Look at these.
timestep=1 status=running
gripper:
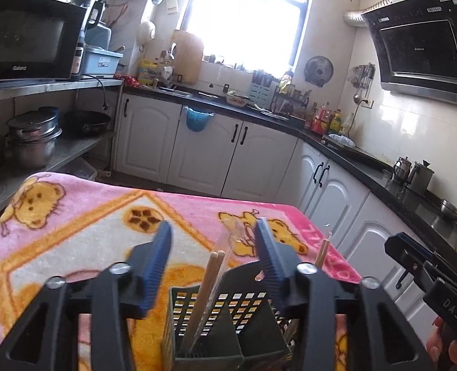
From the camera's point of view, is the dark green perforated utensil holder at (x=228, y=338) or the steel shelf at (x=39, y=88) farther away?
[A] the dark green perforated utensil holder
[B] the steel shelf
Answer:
B
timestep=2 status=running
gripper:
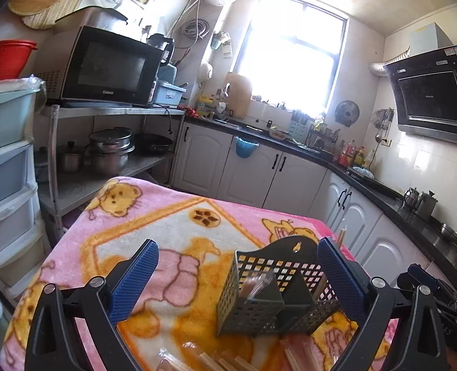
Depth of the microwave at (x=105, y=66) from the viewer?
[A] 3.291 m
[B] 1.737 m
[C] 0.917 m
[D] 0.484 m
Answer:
D
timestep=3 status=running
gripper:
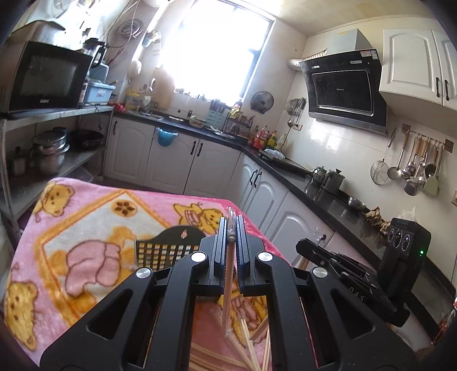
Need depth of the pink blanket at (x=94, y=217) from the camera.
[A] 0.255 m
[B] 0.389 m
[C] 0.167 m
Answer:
B
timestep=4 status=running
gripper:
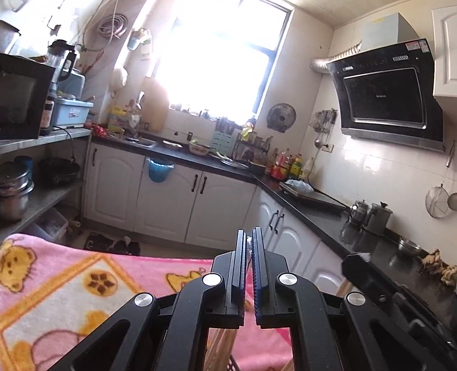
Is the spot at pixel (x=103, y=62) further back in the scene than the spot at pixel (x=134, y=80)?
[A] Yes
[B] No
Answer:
B
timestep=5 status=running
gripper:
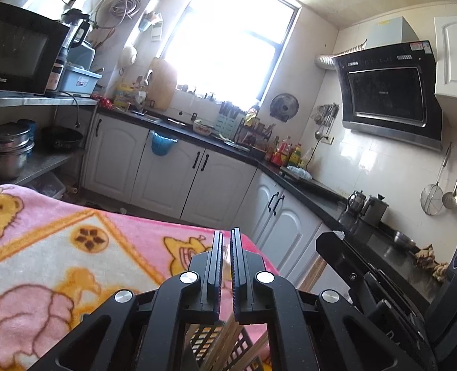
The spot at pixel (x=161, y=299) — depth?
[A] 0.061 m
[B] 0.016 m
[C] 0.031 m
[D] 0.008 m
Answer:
A
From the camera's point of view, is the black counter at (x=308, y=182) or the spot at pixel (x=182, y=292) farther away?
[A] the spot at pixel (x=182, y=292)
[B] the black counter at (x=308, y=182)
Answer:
B
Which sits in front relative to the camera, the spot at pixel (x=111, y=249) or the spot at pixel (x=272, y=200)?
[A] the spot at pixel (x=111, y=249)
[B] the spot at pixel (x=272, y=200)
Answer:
A
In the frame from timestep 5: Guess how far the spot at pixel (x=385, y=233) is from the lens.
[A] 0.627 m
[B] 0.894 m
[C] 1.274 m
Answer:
B
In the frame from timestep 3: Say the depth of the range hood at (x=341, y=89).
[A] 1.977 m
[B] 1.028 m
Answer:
B
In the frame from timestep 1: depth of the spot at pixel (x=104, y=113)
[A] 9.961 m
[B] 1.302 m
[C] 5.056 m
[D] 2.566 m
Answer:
B
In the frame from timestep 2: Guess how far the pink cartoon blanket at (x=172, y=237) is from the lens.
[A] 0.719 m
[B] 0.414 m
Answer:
B
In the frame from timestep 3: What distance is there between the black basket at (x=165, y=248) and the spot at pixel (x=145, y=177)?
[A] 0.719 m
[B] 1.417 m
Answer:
B
